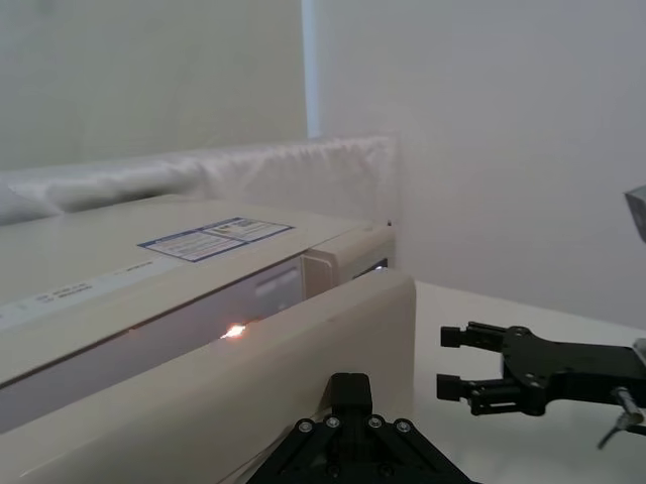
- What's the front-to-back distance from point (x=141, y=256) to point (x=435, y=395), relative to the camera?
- 23.0 cm
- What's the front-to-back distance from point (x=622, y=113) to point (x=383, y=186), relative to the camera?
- 21.0 cm
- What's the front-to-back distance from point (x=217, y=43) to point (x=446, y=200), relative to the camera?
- 19.7 cm
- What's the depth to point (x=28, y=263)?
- 24.1 cm
